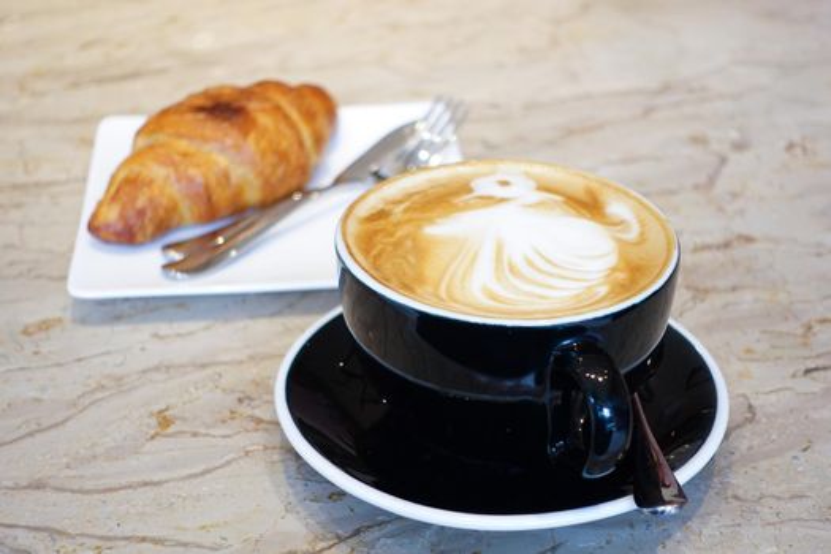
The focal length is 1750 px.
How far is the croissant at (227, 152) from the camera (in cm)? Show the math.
Edges: (97, 202), (335, 127)
Physical size across the view ≈ 11.2 cm
Apparent size = √((335 − 97)² + (202 − 127)²) = 250 px
Distance = focal length × physical size ÷ apparent size = 1750 × 11.2 ÷ 250 = 78.4 cm
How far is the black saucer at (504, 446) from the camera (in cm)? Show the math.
Edges: (274, 412), (725, 429)
Physical size across the view ≈ 14.9 cm
Apparent size = √((725 − 274)² + (429 − 412)²) = 451 px
Distance = focal length × physical size ÷ apparent size = 1750 × 14.9 ÷ 451 = 57.8 cm
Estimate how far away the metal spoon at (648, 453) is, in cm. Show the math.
Edges: (632, 396), (683, 505)
Physical size across the view ≈ 3.8 cm
Apparent size = √((683 − 632)² + (505 − 396)²) = 120 px
Distance = focal length × physical size ÷ apparent size = 1750 × 3.8 ÷ 120 = 55.4 cm
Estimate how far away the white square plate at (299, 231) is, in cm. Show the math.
Edges: (87, 174), (462, 157)
Physical size across the view ≈ 15.8 cm
Apparent size = √((462 − 87)² + (174 − 157)²) = 375 px
Distance = focal length × physical size ÷ apparent size = 1750 × 15.8 ÷ 375 = 73.7 cm
